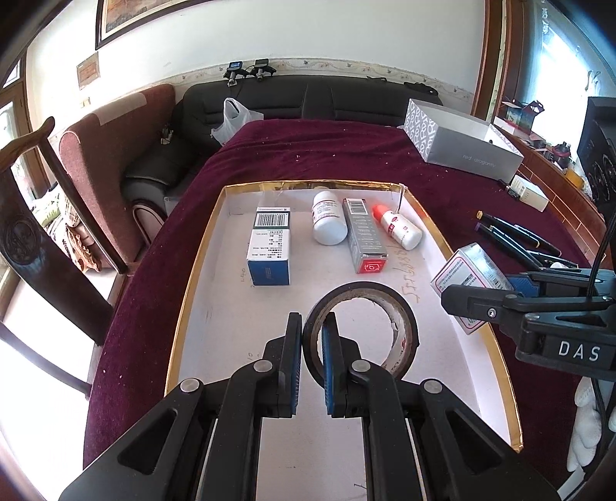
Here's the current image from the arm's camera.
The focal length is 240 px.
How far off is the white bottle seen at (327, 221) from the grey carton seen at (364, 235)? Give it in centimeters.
3.8 centimeters
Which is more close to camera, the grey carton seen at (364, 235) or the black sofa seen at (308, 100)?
The closer one is the grey carton.
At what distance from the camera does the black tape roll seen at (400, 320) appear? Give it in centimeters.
Estimated at 11.0 centimeters.
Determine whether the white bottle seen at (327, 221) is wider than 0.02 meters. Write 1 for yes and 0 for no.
1
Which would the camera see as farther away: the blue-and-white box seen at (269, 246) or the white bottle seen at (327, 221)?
The farther one is the white bottle.
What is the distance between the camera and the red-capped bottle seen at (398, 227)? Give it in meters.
Roughly 0.243 meters.
